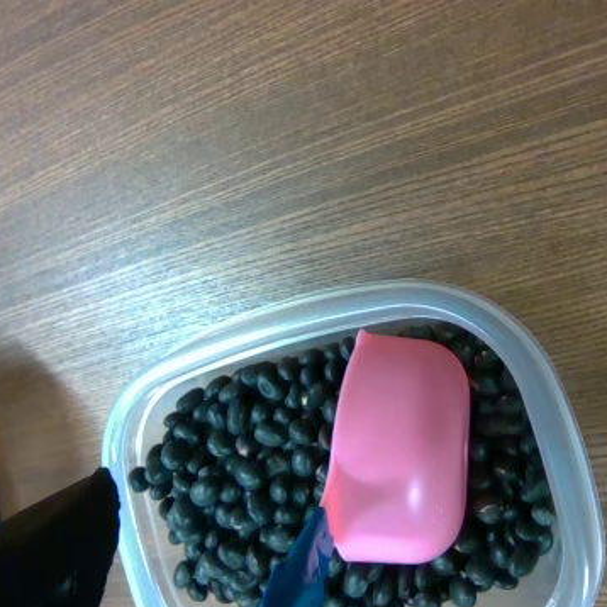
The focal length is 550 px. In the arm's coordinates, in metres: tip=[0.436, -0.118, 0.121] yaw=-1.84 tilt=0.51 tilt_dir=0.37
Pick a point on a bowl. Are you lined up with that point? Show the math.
Bowl: pixel (287, 328)
Spot straight below the gripper: (468, 409)
Offset right in the image: about -0.053 m
Offset up in the image: about 0.025 m
Image right, in the arm's axes = (cos(yaw), sin(yaw)) = (cos(-1.84), sin(-1.84)) = (-0.266, -0.964)
Image up, in the arm's axes = (-sin(yaw), cos(yaw)) = (0.964, -0.266)
Move = offset right * image right + offset up * image up = -0.053 * (-0.266, -0.964) + 0.025 * (0.964, -0.266) = (0.038, 0.044) m
New position = tip + move = (0.436, -0.118) + (0.038, 0.044) = (0.474, -0.074) m
Length of the move = sqrt(0.038^2 + 0.044^2) = 0.058 m
Lined up (within 0.02 m)? 0.058 >= 0.02, so no
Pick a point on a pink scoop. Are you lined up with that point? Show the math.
Pink scoop: pixel (394, 502)
Spot straight below the gripper: (468, 409)
Offset right in the image: about -0.017 m
Offset up in the image: about -0.023 m
Image right, in the arm's axes = (cos(yaw), sin(yaw)) = (cos(-1.84), sin(-1.84)) = (-0.266, -0.964)
Image up, in the arm's axes = (-sin(yaw), cos(yaw)) = (0.964, -0.266)
Move = offset right * image right + offset up * image up = -0.017 * (-0.266, -0.964) + (-0.023) * (0.964, -0.266) = (-0.018, 0.023) m
New position = tip + move = (0.436, -0.118) + (-0.018, 0.023) = (0.418, -0.095) m
Length of the move = sqrt((-0.018)^2 + 0.023^2) = 0.029 m
Lined up (within 0.02 m)? 0.029 >= 0.02, so no
